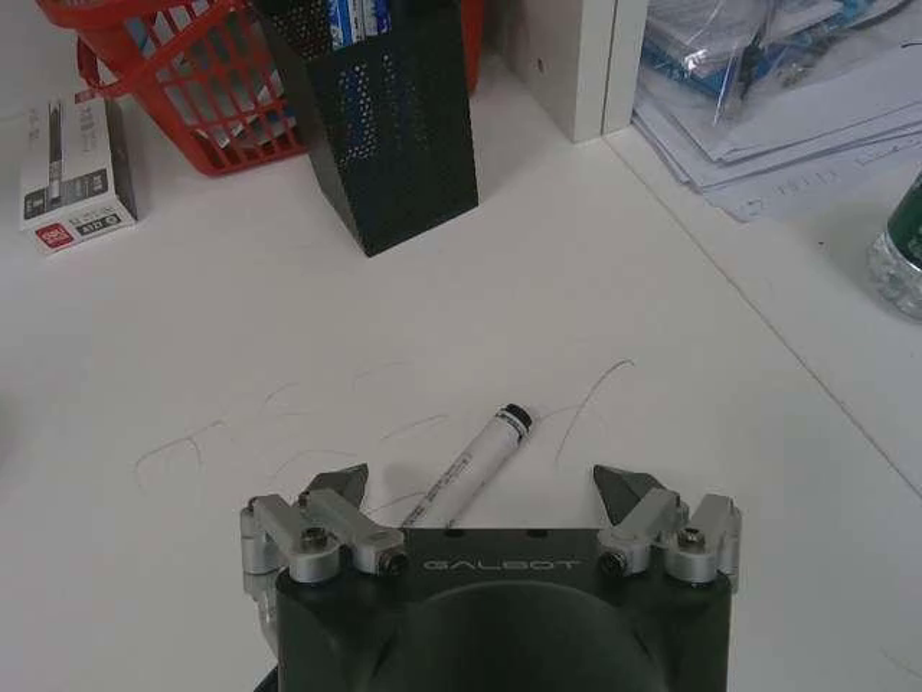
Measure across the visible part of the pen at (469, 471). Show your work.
Real span ≈ 1.5 cm
Opposite edges: (455, 460), (485, 485)
Span in pixels = √((485 − 455)² + (485 − 460)²) = 39 px
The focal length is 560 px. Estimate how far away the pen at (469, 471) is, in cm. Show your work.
Distance = focal length × real span ÷ span in pixels = 560 × 1.5 ÷ 39 = 21.5 cm
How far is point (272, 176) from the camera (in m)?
0.35
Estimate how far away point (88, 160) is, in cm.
34.7
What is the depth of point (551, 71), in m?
0.33
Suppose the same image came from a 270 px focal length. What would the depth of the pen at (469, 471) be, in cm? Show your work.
Distance = focal length × real span ÷ span in pixels = 270 × 1.5 ÷ 39 = 10.4 cm
